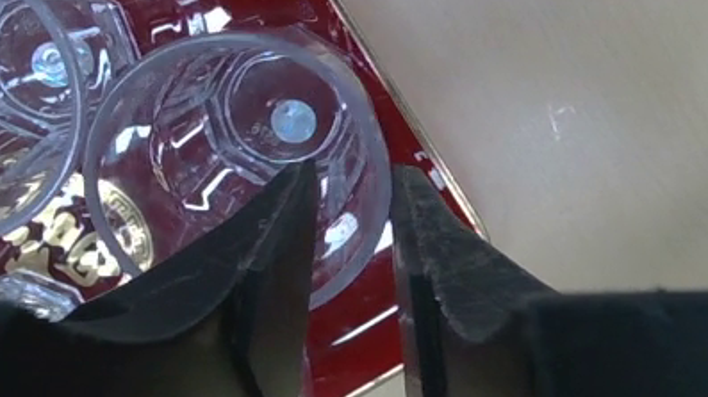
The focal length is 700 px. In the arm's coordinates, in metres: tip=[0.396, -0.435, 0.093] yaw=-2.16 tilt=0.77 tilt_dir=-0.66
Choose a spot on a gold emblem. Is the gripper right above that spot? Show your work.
Gold emblem: at (59, 246)
Spot straight below the gripper: (347, 134)
Gap right in the picture: about -0.089 m
Gap up in the picture: about -0.036 m
Picture right, in the arm's axes = (cos(yaw), sin(yaw)) = (cos(-2.16), sin(-2.16)) = (-0.556, -0.831)
Picture up, in the arm's axes = (-sin(yaw), cos(yaw)) = (0.831, -0.556)
Move = gap right * picture right + gap up * picture up = -0.089 * (-0.556, -0.831) + (-0.036) * (0.831, -0.556) = (0.020, 0.094) m
New position = tip + move = (0.396, -0.435) + (0.020, 0.094) = (0.416, -0.341) m
Length of the move = sqrt(0.020^2 + 0.094^2) = 0.096 m
Lined up (within 0.02 m)? 0.096 >= 0.02, so no
